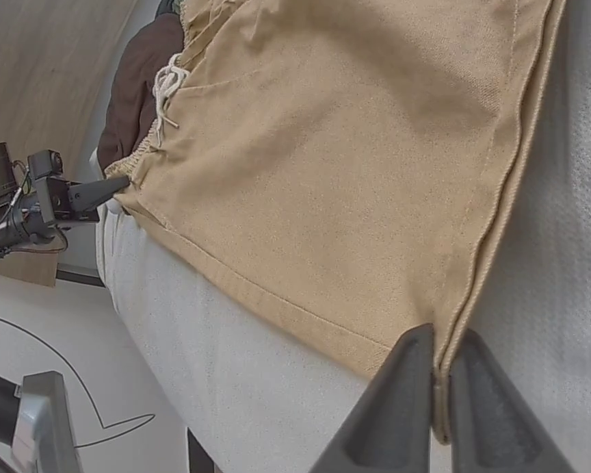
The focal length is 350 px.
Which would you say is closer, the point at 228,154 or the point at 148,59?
the point at 228,154

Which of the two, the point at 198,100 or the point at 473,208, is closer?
the point at 473,208

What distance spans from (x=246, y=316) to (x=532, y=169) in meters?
0.186

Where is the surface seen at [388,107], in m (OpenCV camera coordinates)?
(0.036, -0.053, 0.136)

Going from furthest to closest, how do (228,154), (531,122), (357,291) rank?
(228,154) → (357,291) → (531,122)

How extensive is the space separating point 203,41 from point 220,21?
0.035 meters

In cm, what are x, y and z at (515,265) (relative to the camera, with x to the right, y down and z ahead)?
(6.3, 1.2, 9.3)

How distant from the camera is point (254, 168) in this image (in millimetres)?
215

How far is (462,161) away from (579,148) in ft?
0.128

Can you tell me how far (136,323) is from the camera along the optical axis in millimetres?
501

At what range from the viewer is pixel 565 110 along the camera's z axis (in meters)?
0.079

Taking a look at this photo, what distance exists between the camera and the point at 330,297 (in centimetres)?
15.6

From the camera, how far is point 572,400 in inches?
3.03

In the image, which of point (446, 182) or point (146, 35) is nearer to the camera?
point (446, 182)

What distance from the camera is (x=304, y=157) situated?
0.179m

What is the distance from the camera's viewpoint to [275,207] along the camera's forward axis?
19.7cm

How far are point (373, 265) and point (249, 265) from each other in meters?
0.092

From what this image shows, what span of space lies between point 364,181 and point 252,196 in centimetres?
8.8

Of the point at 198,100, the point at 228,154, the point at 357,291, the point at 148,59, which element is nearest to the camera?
the point at 357,291

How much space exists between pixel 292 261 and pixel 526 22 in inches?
5.73

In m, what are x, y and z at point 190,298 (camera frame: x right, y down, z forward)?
(-0.090, 0.053, 0.322)

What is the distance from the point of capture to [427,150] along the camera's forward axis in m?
0.119

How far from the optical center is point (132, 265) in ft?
1.830
